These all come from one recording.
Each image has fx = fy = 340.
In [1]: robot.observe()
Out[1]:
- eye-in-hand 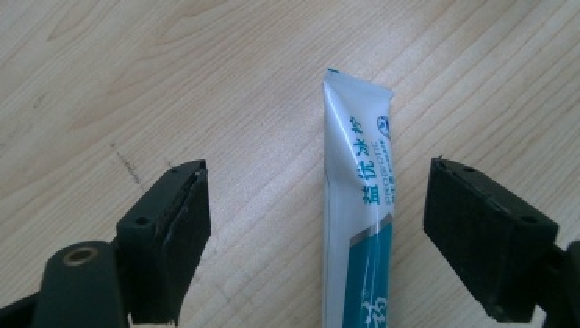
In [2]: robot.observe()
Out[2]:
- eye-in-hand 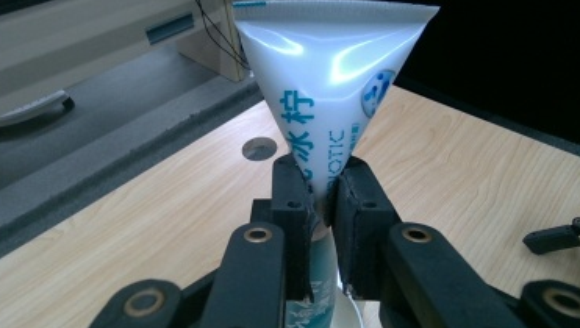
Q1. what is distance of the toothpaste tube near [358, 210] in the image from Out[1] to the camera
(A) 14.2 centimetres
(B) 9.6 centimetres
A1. A

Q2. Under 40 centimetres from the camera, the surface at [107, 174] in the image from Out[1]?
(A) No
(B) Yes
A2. B

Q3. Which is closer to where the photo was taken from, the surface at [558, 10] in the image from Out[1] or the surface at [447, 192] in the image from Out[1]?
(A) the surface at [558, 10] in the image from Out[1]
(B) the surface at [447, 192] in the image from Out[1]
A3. B

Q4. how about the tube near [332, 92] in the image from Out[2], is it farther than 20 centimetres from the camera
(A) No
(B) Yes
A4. A

